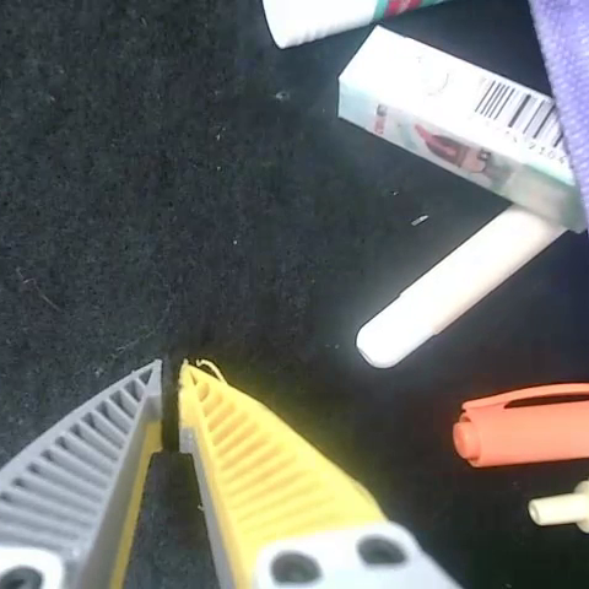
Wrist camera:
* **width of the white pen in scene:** 14 millimetres.
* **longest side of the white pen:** 57 millimetres.
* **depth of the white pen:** 142 millimetres.
